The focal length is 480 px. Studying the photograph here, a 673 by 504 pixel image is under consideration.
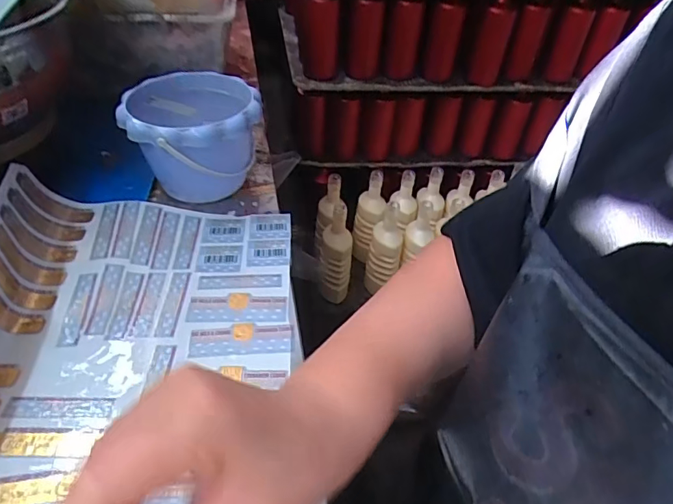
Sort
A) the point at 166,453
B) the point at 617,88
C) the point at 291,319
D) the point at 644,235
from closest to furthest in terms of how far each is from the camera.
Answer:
the point at 166,453 < the point at 644,235 < the point at 617,88 < the point at 291,319

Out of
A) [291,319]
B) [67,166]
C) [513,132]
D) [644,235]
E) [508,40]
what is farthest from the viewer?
[513,132]

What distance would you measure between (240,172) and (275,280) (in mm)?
155

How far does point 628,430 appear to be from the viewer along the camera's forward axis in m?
0.18

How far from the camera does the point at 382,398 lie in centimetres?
25.3

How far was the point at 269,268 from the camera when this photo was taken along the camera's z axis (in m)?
0.51

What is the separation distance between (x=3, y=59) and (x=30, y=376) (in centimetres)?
28.6

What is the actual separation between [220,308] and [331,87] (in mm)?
832

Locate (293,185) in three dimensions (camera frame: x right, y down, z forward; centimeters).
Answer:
(-12.0, -18.5, 133.4)

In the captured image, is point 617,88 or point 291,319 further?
point 291,319

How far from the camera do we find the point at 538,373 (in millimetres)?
218

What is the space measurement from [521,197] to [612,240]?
0.09m

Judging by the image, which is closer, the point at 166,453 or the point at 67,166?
the point at 166,453

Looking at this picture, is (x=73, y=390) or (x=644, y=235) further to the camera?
(x=73, y=390)

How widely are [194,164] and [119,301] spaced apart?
0.525ft

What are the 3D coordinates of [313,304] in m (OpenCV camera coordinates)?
(-0.058, 0.134, 1.215)

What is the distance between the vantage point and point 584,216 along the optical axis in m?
0.22

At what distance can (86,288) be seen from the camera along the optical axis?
1.538 ft

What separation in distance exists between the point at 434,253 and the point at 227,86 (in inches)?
14.71

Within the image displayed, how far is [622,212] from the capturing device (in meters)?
0.20

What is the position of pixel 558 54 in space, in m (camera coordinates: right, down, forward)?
(0.576, -0.513, 1.246)

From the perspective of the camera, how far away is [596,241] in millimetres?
211

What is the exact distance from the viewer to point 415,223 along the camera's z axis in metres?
1.13
